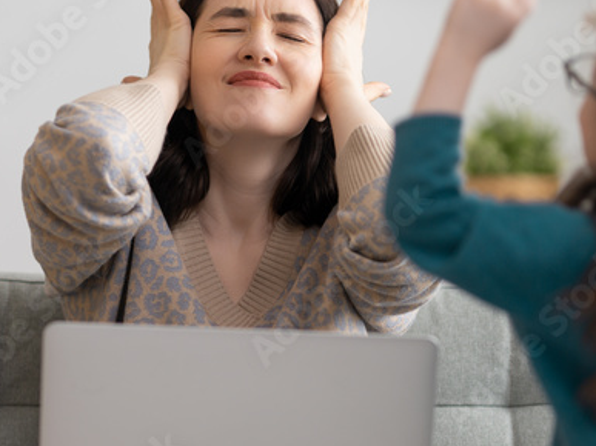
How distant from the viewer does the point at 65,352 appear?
1332 mm

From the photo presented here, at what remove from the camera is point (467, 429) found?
1.74 m

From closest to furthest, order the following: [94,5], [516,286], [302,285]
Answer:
[516,286], [302,285], [94,5]

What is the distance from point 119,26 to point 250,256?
1.49 metres

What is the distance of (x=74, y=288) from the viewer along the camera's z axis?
5.30 feet

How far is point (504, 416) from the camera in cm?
177

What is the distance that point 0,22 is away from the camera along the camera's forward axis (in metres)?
3.08

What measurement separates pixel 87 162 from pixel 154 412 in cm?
30

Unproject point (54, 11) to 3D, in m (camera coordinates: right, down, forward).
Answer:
(-0.51, -0.45, 3.08)

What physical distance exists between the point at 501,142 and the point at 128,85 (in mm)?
1446

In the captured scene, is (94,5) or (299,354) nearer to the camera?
(299,354)

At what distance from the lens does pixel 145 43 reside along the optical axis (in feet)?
10.2

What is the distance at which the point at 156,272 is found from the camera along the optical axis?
5.26 feet

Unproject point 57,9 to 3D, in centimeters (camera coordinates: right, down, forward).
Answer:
(-51, -45, 308)

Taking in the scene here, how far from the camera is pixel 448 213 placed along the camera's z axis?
1.16 metres

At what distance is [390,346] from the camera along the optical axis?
1357mm

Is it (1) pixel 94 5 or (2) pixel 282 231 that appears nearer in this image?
(2) pixel 282 231

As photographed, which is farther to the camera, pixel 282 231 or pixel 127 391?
pixel 282 231

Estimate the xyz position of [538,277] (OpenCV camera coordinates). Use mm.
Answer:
(184, 43, 1143)

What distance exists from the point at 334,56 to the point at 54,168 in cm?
38

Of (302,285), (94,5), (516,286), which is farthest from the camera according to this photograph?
(94,5)

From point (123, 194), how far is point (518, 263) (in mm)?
518

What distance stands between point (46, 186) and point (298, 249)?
0.33m
